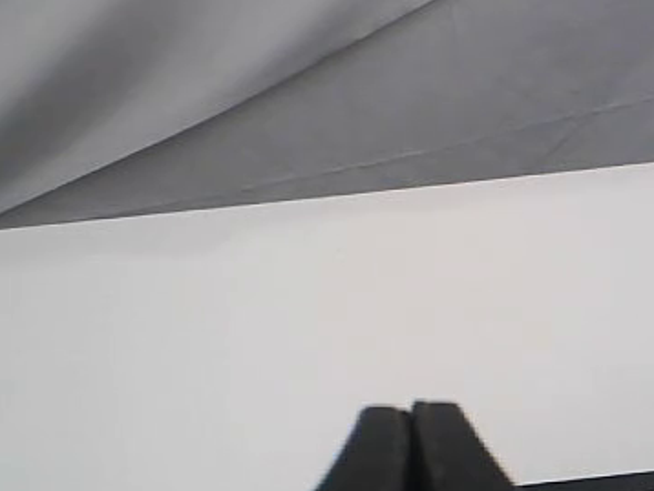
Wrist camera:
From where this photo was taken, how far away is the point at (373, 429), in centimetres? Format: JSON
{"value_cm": 10.5}
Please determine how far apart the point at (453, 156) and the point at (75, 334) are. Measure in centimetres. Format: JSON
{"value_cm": 60.7}
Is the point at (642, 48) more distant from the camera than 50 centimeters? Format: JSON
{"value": true}
